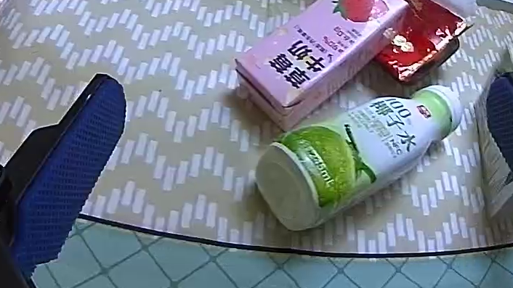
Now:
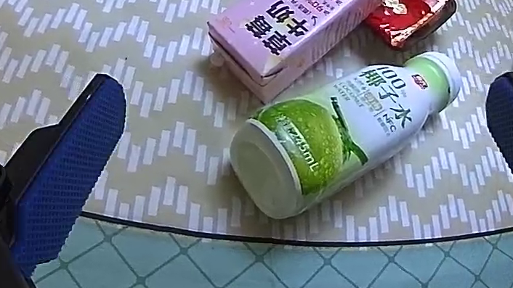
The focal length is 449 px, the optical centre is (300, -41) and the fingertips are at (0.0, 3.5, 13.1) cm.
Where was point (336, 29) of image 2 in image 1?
[350, 65]
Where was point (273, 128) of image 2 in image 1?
[294, 150]
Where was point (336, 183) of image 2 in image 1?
[348, 198]
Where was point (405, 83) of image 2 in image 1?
[411, 112]
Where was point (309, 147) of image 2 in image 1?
[326, 166]
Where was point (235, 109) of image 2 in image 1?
[259, 136]
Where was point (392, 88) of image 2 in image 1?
[399, 117]
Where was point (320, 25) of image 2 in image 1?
[335, 62]
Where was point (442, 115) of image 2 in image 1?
[446, 143]
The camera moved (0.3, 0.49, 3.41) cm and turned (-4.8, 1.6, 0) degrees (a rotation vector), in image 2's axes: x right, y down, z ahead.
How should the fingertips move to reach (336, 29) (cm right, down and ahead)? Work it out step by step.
Match in image 1: (350, 65)
Lens distortion: small
Corrected for the turn = (350, 65) rotated by (4.8, -1.6, 0) degrees = (337, 26)
Parallax in y = 26 − 29 = -3 px, too small to triangulate
Depth ≈ 26.9 cm
Right of the camera = (x − centre x) × depth / focal length = (336 − 300) × 26.9 / 449 = 2.2 cm
Down from the camera = (y − centre y) × depth / focal length = (29 − (-41)) × 26.9 / 449 = 4.2 cm
From the fingertips = (right, down, depth) − fingertips = (2.2, 4.2, 26.9) − (0.0, 3.5, 13.1) = (2.2, 0.7, 13.8) cm
Would closing now pinch that exact spot? no
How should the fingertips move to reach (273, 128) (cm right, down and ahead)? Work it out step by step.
Match in image 1: (294, 150)
Lens distortion: too large to triangulate
Depth ≈ 18.9 cm
Right of the camera ≈ -1.2 cm
Down from the camera ≈ 7.6 cm
From the fingertips = (right, down, depth) − fingertips = (-1.2, 7.6, 18.9) − (0.0, 3.5, 13.1) = (-1.2, 4.1, 5.8) cm
Would closing now pinch that exact spot? no
